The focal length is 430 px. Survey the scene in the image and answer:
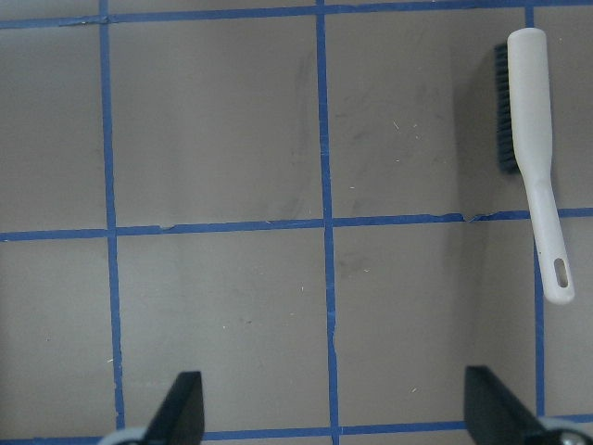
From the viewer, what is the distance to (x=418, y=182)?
487 millimetres

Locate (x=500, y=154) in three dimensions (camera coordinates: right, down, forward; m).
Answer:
(0.226, -0.074, 0.486)

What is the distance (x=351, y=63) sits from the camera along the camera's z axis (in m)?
0.482

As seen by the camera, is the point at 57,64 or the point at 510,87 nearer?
the point at 510,87

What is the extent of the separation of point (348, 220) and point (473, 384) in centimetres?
35.3

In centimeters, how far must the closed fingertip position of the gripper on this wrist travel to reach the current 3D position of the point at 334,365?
34.9

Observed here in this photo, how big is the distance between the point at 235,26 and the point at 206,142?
134 millimetres

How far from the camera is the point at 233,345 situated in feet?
1.605

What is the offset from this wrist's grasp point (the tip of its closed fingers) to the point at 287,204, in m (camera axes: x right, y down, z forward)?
(-0.027, -0.077, 0.326)

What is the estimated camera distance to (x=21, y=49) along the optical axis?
47.7 centimetres

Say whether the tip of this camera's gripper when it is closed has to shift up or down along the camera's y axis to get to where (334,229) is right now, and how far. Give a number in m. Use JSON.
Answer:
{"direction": "up", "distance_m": 0.049}

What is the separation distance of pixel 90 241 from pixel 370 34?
1.288 feet

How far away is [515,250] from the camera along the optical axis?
49.0cm

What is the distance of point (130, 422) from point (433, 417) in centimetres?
34.9

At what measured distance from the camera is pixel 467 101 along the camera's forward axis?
0.485 metres

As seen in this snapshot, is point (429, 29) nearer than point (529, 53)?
No

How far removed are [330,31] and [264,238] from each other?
0.801 feet

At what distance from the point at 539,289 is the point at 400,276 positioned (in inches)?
6.35

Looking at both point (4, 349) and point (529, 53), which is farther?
point (4, 349)

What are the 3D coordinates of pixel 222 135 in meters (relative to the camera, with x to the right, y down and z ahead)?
(-0.089, -0.094, 0.483)

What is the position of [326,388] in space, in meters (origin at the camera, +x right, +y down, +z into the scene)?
(0.028, 0.194, 0.492)

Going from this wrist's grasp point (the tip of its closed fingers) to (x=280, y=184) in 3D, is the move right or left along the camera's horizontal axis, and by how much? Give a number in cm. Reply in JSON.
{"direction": "left", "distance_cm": 3.6}

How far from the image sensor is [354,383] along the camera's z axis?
49.2 centimetres

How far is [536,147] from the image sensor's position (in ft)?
1.420

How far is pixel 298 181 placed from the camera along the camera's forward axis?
0.486m
